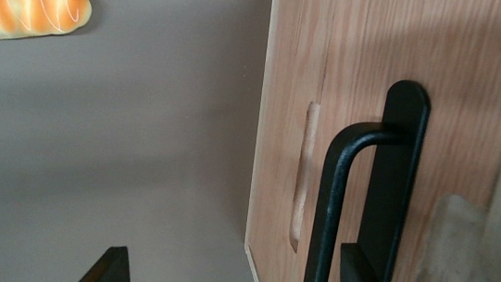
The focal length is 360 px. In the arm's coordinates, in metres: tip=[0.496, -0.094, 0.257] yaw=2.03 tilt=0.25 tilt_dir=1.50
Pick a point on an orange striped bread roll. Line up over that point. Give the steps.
Orange striped bread roll: at (20, 2)
Where the gripper would land: (197, 102)
Offset right in the picture: about -0.146 m
Offset up in the picture: about 0.106 m
Picture right, in the arm's axes = (cos(yaw), sin(yaw)) = (cos(2.03), sin(2.03)) = (-0.443, 0.896)
Picture up, in the arm's axes = (-sin(yaw), cos(yaw)) = (-0.896, -0.443)
Move = offset right * picture right + offset up * picture up = -0.146 * (-0.443, 0.896) + 0.106 * (-0.896, -0.443) = (-0.030, -0.178) m
Target = tip + move = (0.496, -0.094) + (-0.030, -0.178) = (0.466, -0.272) m
Length of the move = sqrt((-0.030)^2 + (-0.178)^2) = 0.181 m
Lined up before moving (within 0.02 m)? 0.181 >= 0.02, so no
